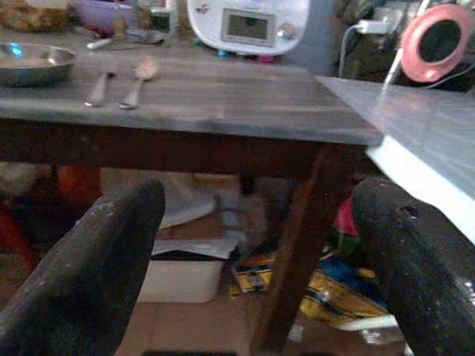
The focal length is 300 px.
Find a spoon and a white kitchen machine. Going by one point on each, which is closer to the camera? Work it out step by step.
Spoon: at (145, 70), depth ≈ 48.5 cm
White kitchen machine: at (261, 27), depth ≈ 67.2 cm
Compare the depths: 48.5 < 67.2
Closer to the camera: spoon
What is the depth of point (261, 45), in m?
0.67
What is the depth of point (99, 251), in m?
0.06
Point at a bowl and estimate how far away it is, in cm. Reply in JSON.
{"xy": [22, 57], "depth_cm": 42.5}
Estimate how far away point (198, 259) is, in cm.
82.8
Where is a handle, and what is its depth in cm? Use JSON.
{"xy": [130, 101], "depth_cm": 37.4}
